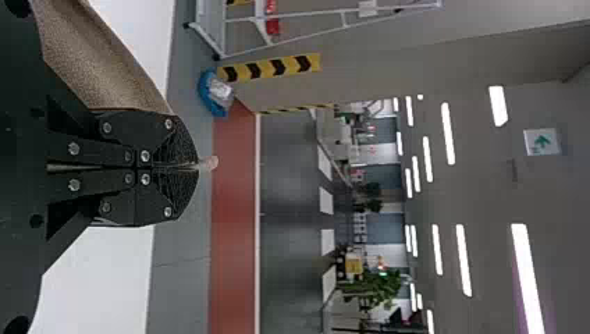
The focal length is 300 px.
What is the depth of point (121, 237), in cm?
36.4
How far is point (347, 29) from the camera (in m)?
2.084
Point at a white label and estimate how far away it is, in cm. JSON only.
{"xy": [541, 142], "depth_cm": 249.5}
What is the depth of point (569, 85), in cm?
237.0
